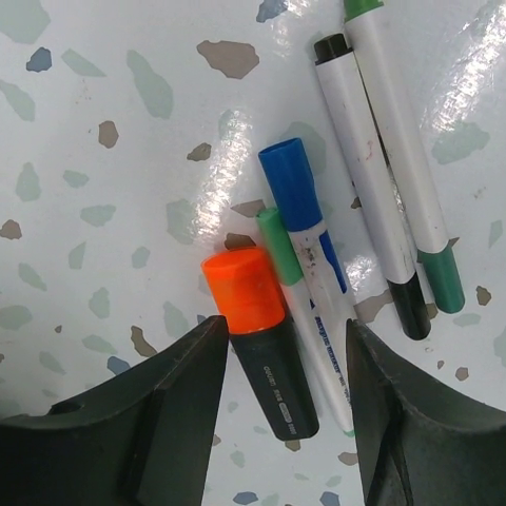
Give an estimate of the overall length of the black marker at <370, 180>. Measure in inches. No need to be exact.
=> Maybe 5 in.
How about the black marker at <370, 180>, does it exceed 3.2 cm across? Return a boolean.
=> false
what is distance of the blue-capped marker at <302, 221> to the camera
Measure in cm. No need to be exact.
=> Depth: 15 cm.
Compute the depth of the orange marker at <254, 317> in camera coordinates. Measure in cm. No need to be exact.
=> Roughly 17 cm.
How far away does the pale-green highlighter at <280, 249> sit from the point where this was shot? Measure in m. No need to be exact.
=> Somewhere near 0.16 m.
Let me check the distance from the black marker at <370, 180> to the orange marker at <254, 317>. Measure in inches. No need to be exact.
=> They're about 3 in apart.
